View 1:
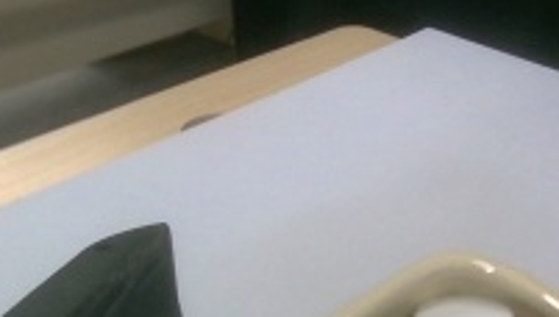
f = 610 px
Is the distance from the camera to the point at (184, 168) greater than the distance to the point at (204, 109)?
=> No
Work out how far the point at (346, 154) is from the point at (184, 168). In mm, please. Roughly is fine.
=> 104 mm
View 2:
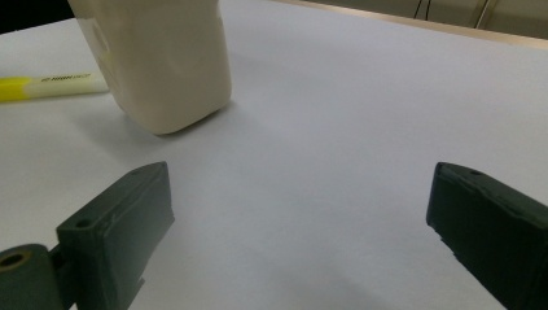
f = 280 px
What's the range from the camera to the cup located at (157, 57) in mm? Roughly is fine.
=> 174 mm
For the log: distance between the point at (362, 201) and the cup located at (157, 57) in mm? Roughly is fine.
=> 152 mm
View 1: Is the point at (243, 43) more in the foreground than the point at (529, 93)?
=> No
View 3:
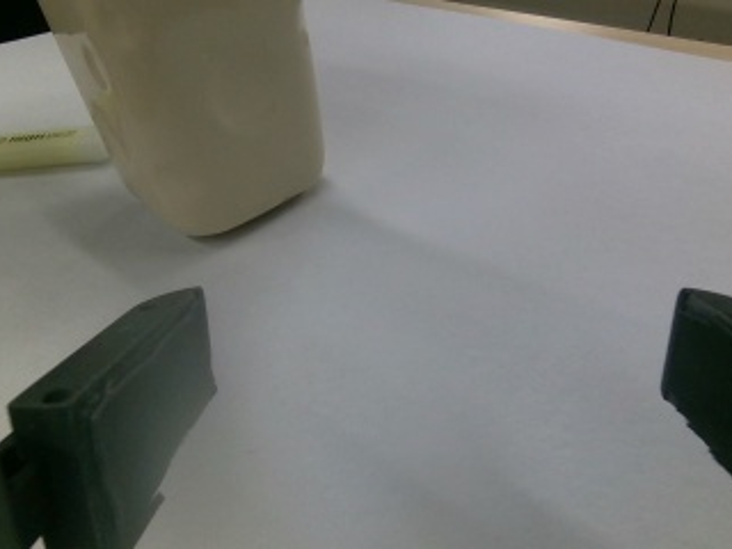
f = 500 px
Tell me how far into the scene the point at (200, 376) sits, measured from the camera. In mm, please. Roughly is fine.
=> 89 mm
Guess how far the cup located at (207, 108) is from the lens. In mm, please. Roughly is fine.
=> 183 mm
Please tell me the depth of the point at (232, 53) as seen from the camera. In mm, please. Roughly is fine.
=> 178 mm
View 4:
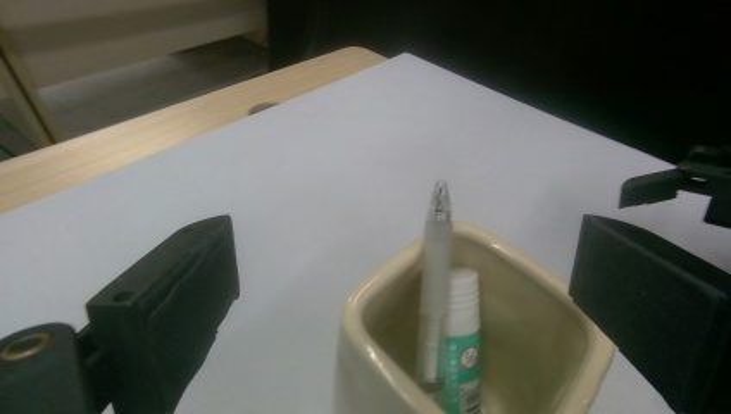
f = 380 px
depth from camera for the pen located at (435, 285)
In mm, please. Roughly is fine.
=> 161 mm
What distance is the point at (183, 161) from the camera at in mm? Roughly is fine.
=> 338 mm
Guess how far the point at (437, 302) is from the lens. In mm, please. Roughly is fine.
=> 160 mm
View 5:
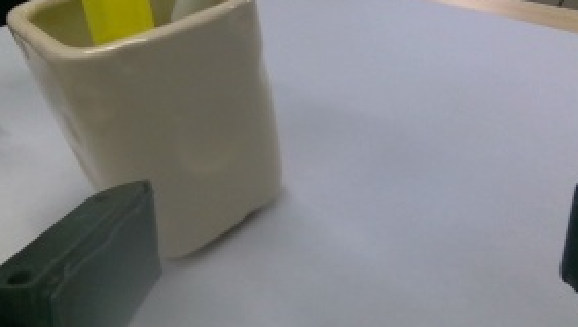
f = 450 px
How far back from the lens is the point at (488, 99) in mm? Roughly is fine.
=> 286 mm
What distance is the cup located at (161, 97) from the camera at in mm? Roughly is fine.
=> 162 mm
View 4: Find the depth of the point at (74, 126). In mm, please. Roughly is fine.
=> 1339 mm
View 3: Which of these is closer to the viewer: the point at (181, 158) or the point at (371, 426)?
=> The point at (371, 426)
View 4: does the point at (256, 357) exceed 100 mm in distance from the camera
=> Yes
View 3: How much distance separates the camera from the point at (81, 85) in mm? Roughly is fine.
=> 201 mm
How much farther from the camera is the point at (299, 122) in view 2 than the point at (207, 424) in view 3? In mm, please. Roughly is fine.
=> 70 mm
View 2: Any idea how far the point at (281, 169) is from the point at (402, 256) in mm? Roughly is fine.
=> 86 mm
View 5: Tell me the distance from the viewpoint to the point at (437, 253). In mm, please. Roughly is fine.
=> 199 mm
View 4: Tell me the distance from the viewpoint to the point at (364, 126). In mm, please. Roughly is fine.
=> 410 mm
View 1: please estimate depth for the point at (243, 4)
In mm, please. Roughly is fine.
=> 1586 mm
